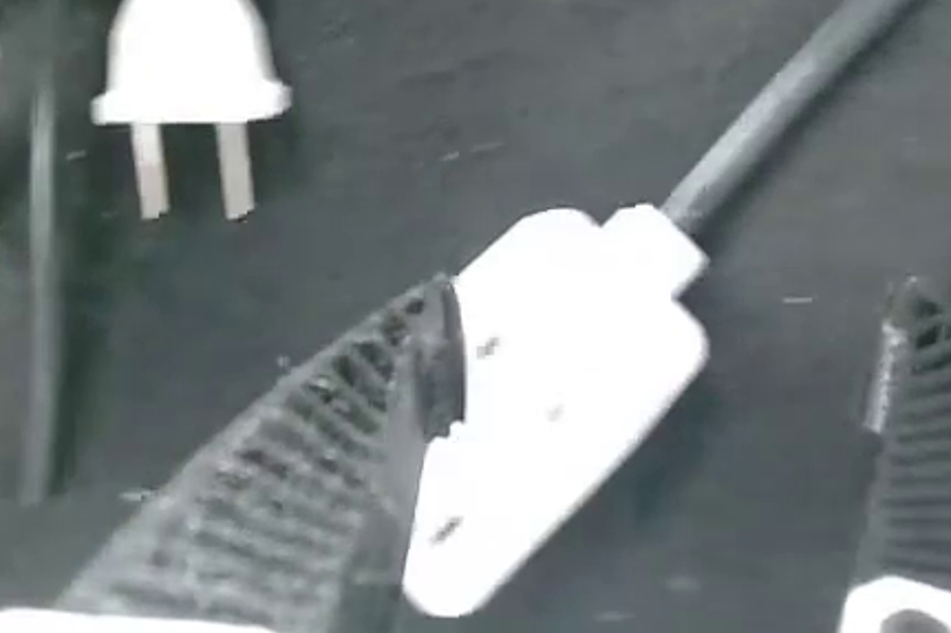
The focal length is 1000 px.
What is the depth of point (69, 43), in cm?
15.7
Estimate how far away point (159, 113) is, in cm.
14.1
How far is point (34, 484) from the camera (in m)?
0.15
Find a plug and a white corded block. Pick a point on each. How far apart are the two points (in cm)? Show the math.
Plug: at (190, 51), depth: about 14.2 cm
White corded block: at (588, 345), depth: about 13.0 cm
Gap in the image plane: about 6.8 cm
Depth gap = 14.2 - 13.0 = 1.2 cm
Total distance = sqrt(gap in the image plane^2 + depth gap^2) = sqrt(6.8^2 + 1.2^2) = 6.9 cm
